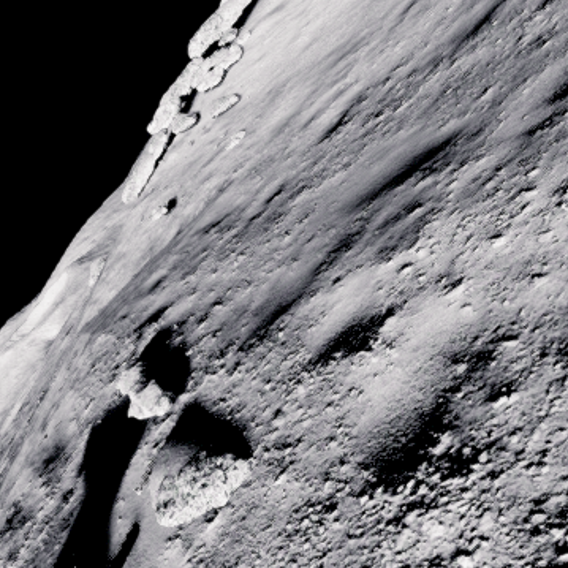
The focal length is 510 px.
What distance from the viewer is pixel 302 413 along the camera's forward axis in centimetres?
321

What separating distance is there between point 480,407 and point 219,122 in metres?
12.5

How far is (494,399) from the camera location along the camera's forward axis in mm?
2253

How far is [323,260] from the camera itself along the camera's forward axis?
4508 millimetres

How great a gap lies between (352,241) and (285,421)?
5.75ft

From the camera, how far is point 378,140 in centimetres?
588

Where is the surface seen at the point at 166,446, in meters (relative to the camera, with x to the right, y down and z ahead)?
(-0.91, 1.28, 3.89)

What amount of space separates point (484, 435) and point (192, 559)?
6.53 feet

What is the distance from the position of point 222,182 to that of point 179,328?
4.66 m

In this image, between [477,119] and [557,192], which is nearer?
[557,192]

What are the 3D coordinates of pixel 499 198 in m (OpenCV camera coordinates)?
(1.34, -0.52, 3.16)

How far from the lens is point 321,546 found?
2398mm

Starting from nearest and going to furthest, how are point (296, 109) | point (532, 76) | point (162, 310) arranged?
point (532, 76)
point (162, 310)
point (296, 109)

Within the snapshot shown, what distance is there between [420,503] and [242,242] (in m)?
4.80

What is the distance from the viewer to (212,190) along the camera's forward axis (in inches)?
399

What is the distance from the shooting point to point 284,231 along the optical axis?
5.89 m

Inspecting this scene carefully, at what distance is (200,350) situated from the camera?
202 inches

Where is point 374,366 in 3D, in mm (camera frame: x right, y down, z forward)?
(547, 503, 3008)

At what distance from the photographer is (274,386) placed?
12.0ft

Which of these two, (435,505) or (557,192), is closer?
(435,505)

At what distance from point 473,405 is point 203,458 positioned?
78.0 inches

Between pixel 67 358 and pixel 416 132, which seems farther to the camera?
pixel 67 358

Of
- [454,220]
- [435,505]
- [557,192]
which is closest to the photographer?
[435,505]
